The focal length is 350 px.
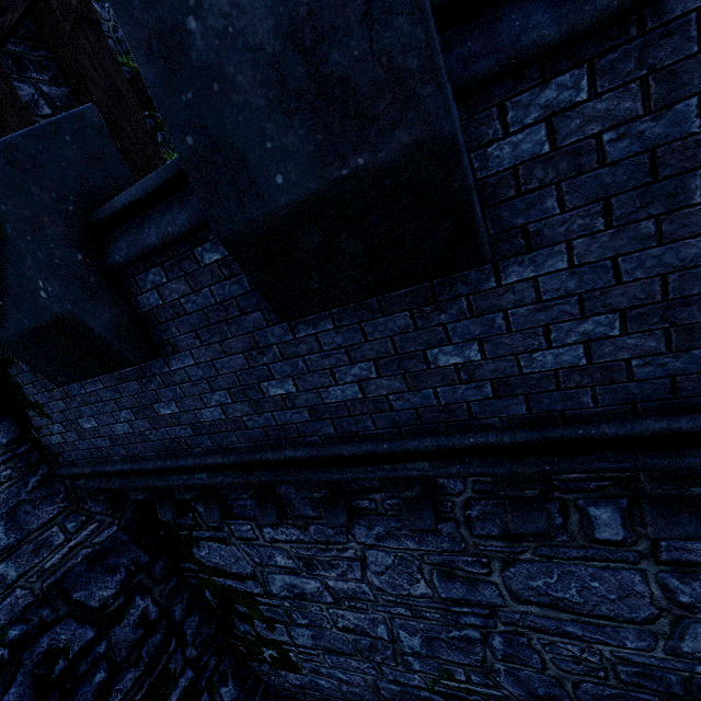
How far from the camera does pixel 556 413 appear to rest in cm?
228

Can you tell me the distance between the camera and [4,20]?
15.6 feet

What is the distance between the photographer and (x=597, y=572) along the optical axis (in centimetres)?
329

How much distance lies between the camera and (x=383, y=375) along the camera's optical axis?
8.54 ft

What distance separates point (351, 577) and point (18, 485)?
486 centimetres

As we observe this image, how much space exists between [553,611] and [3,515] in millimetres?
7003

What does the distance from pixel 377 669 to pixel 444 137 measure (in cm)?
709

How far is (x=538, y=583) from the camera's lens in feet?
11.8

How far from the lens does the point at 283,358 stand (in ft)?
9.40

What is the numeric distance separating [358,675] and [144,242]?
23.2 feet

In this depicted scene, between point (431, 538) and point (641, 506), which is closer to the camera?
point (641, 506)

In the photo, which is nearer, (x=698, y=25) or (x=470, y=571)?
(x=698, y=25)

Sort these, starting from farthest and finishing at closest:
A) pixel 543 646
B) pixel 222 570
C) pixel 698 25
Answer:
pixel 222 570, pixel 543 646, pixel 698 25

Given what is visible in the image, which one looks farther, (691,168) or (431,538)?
(431,538)

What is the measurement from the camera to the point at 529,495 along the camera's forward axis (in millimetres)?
2760

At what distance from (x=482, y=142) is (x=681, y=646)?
15.9 feet

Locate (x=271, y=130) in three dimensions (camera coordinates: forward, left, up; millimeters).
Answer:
(1646, 373, 1031)

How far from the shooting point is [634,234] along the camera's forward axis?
1.76 meters

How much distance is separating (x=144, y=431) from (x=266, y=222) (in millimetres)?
3280

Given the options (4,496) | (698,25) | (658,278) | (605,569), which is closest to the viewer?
(698,25)

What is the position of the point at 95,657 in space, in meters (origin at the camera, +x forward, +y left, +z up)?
(5.03, 3.66, -4.41)

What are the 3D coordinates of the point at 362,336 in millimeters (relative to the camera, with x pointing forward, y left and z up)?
(2531, -83, 99)

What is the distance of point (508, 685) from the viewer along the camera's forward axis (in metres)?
4.48
